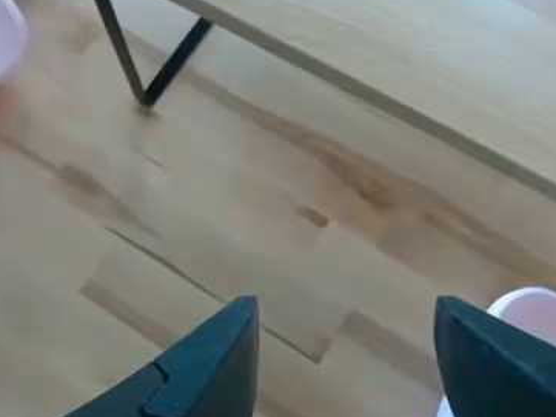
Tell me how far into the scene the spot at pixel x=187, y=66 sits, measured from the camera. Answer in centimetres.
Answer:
38.6 cm
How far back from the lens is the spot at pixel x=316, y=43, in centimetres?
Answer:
22.2 cm
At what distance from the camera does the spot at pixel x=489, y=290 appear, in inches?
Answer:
13.2 in
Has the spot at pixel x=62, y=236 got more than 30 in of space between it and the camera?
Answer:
no
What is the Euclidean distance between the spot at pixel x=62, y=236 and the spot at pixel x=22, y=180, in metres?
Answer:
0.050 m
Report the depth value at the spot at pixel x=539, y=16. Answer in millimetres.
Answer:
229 mm
